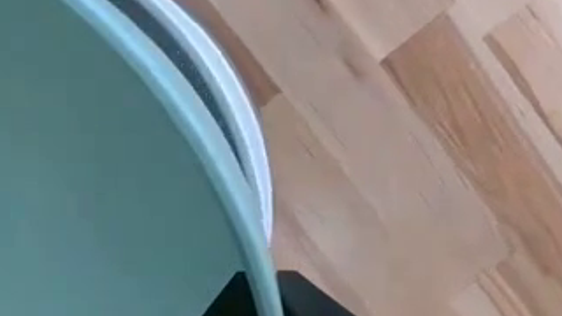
- How far is the spot at pixel (411, 269) from me, looking through this camera, in millimeters? A rough figure will do.
= 307
- What's the as-the-crow-flies distance from the spot at pixel (403, 244) to the spot at pixel (308, 264), in millimeters? A rough figure will do.
= 50
- Tell me how far into the scene the spot at pixel (473, 93) sits, measured from the camera. (Unit: millimeters) A rough figure will do.
= 296
- Estimate how far from the lens the spot at pixel (308, 264) is. (Unit: millimeters) A rough figure will do.
= 302
- Given the spot at pixel (515, 239) and the spot at pixel (129, 129), return the one closer to the camera.
= spot at pixel (129, 129)
- I'd like the distance from the camera to the spot at pixel (403, 244). (Unit: millimeters) A rough figure will do.
= 305
- What's the camera depth reading for the spot at pixel (545, 16), in millimeters? A rough figure will do.
= 293
- Give an estimate of the distance between the spot at pixel (473, 93) and the spot at pixel (411, 269). (Unit: millimeters) A rough figure will do.
= 94
